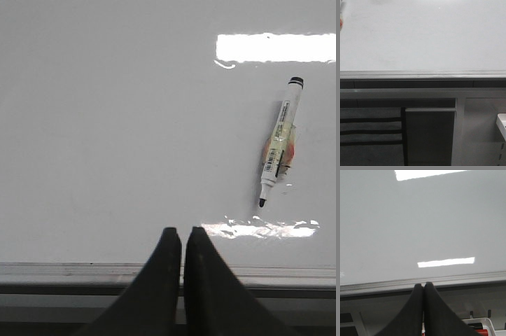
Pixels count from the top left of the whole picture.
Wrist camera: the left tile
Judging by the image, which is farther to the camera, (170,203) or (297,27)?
(297,27)

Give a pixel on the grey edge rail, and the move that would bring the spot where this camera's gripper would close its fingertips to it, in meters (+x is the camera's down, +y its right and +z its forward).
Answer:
(45, 269), offset (0.063, -0.116, 0.208)

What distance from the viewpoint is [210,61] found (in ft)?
1.247

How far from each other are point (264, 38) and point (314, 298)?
0.907ft

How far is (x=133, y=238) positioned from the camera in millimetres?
334

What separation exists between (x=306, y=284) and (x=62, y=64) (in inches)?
13.21

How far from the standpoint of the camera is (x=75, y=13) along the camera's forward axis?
0.402m

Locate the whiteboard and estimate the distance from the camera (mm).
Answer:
[101,126], 363 mm

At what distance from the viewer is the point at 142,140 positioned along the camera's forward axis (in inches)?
14.07

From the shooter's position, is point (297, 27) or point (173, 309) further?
point (297, 27)

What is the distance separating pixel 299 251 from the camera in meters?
0.326

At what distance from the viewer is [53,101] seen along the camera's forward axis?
372mm

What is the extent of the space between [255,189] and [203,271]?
268mm

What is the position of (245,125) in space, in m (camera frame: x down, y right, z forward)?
(-0.045, 0.081, 0.358)

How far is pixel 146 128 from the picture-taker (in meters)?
0.361

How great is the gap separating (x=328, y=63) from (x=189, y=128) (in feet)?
0.572

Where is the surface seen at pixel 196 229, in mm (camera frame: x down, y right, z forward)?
(19, 9, 109)

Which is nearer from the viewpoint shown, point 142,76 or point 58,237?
point 58,237

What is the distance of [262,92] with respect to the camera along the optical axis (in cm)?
36.8
